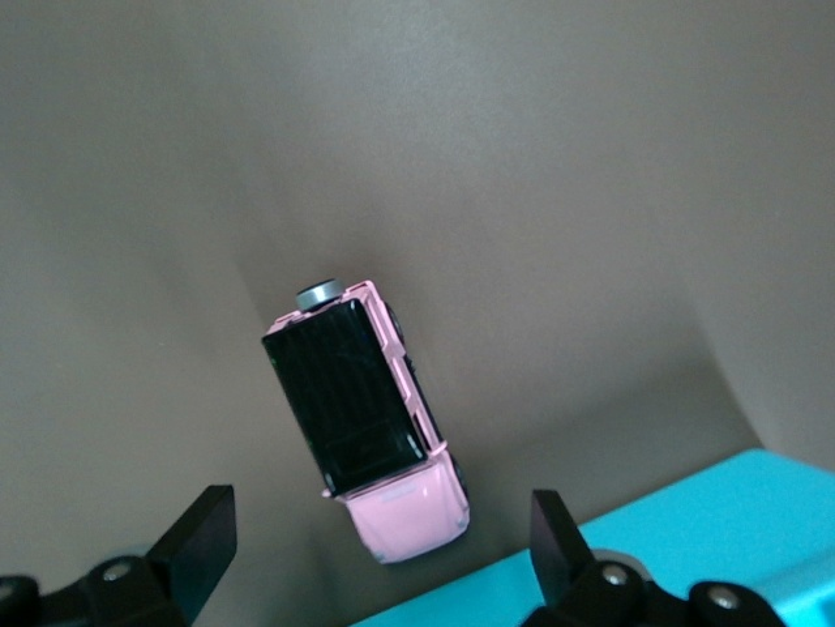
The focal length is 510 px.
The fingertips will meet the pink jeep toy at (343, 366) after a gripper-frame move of 19 mm to the left, 36 mm up and 38 mm forward.
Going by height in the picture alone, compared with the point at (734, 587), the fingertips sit higher.
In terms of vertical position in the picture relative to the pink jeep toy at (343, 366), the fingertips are further down.
